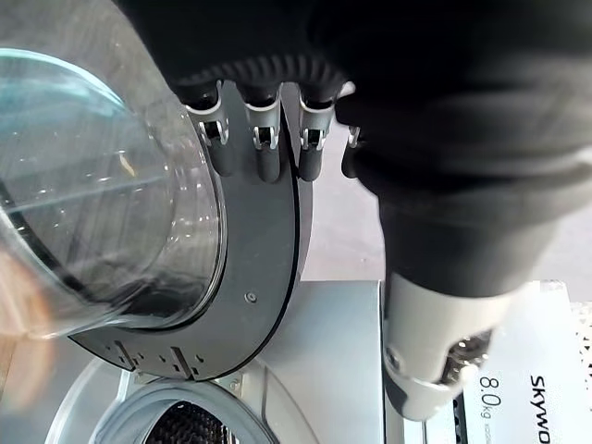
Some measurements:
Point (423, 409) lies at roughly 129 millimeters from the camera.
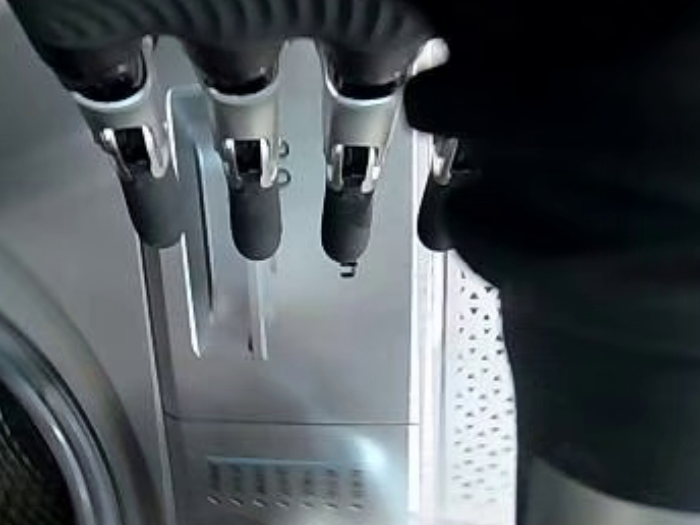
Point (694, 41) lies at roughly 56 millimeters from the camera.
